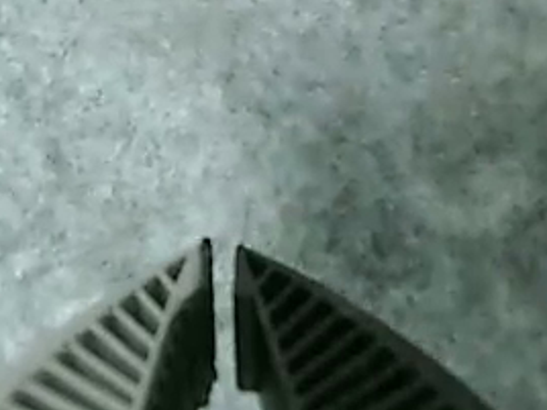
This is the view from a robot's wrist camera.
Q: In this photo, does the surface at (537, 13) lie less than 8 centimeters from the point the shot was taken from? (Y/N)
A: N
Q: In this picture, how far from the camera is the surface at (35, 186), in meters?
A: roughly 0.152 meters
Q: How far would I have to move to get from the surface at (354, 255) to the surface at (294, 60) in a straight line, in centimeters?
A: roughly 3.0 centimeters
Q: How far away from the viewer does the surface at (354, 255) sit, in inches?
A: roughly 5.2 inches
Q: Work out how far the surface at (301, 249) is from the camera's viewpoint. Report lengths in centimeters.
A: roughly 13.4 centimeters
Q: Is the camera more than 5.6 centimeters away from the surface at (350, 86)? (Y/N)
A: Y
